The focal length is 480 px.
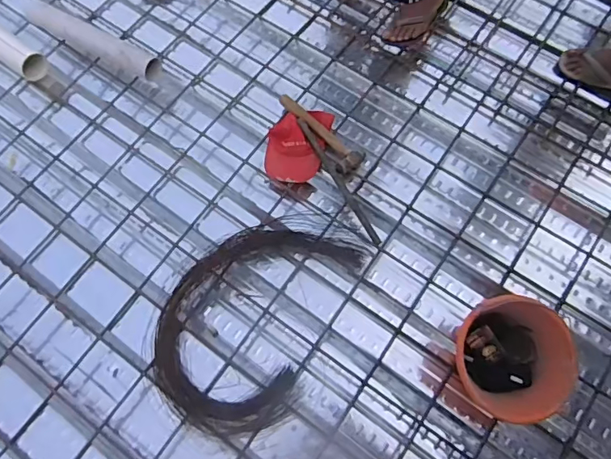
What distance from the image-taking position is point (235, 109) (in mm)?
1405

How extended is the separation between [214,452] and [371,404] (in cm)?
37.5

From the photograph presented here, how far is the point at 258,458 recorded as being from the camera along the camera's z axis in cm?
107.6

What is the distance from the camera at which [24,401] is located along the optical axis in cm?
113.8

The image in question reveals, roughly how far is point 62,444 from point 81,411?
77 mm

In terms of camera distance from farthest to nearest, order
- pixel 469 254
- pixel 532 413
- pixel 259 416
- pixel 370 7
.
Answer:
pixel 370 7 → pixel 469 254 → pixel 259 416 → pixel 532 413

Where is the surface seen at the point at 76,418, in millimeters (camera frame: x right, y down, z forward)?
(-538, 443, 1133)

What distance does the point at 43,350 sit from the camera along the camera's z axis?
4.020 ft

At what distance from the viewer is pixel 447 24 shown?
1.46 metres

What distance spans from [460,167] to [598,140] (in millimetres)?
384

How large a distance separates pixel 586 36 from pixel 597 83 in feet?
0.69

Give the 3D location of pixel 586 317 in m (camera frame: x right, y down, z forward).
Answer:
(0.652, 0.205, 1.120)

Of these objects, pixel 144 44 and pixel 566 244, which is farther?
pixel 144 44

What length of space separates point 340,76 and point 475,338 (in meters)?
0.83

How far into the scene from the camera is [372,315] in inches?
45.65

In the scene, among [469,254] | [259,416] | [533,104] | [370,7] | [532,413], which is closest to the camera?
[532,413]

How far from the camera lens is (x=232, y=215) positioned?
4.153 feet

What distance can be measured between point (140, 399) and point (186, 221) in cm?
46.3

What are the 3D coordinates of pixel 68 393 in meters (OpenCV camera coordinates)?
(-0.569, 0.393, 1.158)

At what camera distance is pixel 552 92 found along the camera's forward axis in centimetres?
137.2

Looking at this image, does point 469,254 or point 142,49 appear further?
point 142,49

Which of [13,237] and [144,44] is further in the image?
[144,44]

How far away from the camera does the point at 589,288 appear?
1179mm
